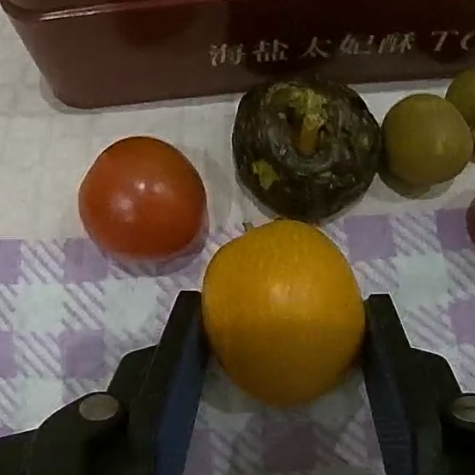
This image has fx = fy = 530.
Q1. Leave the rightmost of the two items and take the other. Which one gets taken, the dark knobbly fruit near (306, 149) or the red tomato near (140, 197)?
A: the dark knobbly fruit
B: the red tomato
A1. B

Q2. If this photo were flipped vertically, which side of the dark knobbly fruit near (306, 149) would the red tomato near (140, 197) appear on, left or right?
A: right
B: left
A2. B

